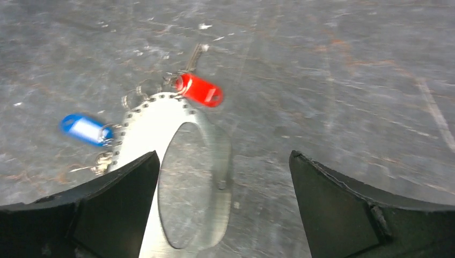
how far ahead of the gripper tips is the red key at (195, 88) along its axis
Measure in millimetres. 96 millimetres
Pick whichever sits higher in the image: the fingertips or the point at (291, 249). the fingertips
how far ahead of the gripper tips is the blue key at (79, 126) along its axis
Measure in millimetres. 64 millimetres
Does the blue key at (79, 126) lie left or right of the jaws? left
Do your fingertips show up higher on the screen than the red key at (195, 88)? no
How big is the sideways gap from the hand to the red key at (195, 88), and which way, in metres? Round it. left: 0.03 metres
